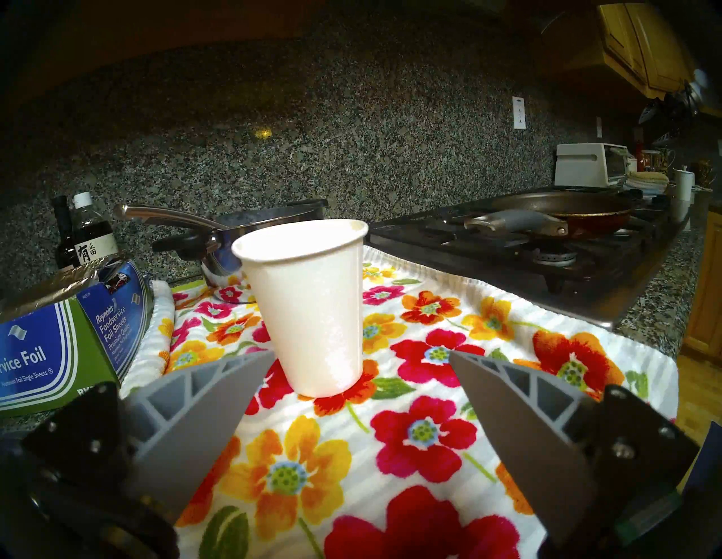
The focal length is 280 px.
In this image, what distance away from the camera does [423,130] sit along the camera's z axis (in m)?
0.709

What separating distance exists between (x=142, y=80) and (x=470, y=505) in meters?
0.726

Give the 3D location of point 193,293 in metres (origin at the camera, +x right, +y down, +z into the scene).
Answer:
(-0.276, 0.021, 0.431)

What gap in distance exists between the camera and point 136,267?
11.93 inches

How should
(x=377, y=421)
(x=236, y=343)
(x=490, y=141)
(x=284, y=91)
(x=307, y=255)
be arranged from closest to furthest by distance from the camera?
(x=307, y=255)
(x=377, y=421)
(x=236, y=343)
(x=284, y=91)
(x=490, y=141)

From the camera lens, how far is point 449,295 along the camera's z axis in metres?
0.301

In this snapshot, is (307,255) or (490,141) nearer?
(307,255)

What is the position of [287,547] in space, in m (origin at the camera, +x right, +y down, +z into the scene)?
(-0.031, 0.113, 0.095)

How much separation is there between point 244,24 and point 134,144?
0.992 feet

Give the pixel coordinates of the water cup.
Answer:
(308, 307)

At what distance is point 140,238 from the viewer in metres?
0.481

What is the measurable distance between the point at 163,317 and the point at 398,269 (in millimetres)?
310

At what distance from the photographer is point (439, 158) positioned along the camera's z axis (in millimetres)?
757

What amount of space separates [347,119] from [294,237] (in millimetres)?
540

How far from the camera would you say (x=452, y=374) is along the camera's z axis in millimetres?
186

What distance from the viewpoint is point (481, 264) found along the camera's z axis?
1.132ft

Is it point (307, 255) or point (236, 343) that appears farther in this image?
point (236, 343)

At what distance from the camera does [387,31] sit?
58.9 cm
